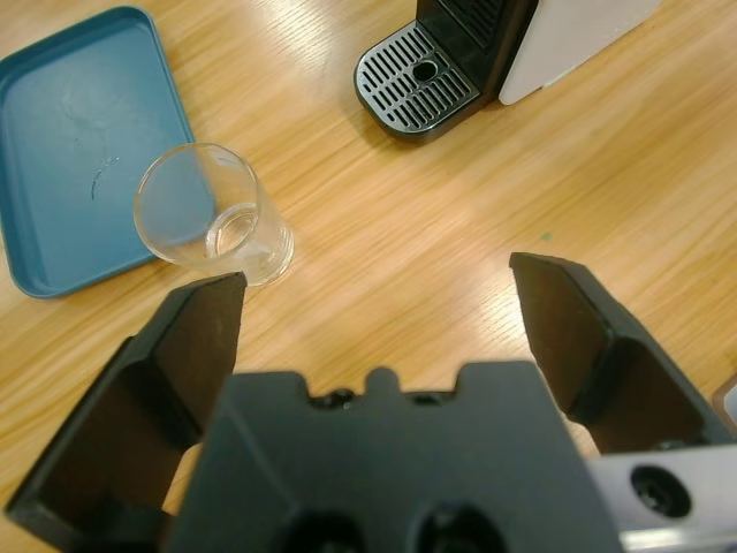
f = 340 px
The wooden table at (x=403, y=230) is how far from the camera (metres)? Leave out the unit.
0.272
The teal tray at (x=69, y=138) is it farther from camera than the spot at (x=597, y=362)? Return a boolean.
True
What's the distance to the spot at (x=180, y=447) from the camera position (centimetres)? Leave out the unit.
8.2
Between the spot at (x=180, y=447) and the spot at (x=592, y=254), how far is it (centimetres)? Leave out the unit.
29.2
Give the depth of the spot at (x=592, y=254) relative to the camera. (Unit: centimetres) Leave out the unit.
26.6
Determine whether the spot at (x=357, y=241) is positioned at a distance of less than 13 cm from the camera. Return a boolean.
False
